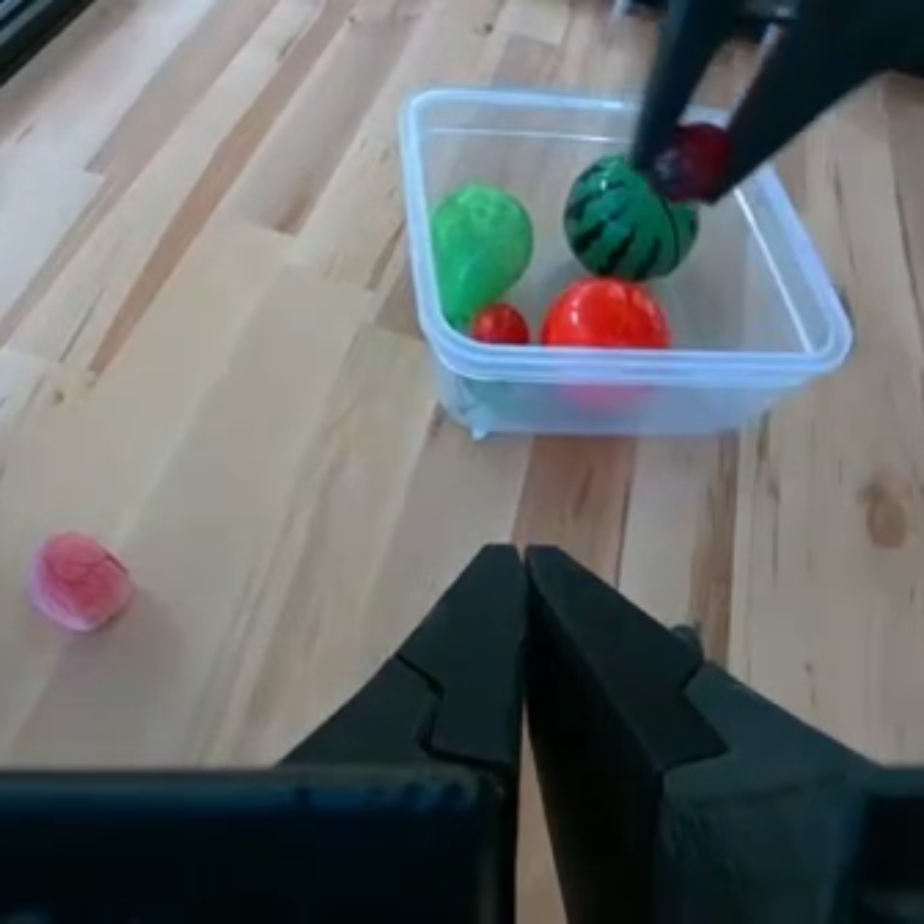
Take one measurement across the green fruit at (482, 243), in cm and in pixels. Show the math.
Physical span ≈ 5.6 cm
Endpoints: (476, 181), (489, 307)
Apparent span = √((489 - 476)² + (307 - 181)²) = 127 px
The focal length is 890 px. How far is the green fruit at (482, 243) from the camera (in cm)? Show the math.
Depth = focal length × physical span / apparent span = 890 × 5.6 / 127 = 39.2 cm
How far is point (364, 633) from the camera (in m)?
0.311
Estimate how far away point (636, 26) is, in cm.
61.1
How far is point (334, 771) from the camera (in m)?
0.035
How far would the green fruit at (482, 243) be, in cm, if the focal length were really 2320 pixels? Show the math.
Depth = focal length × physical span / apparent span = 2320 × 5.6 / 127 = 102.3 cm
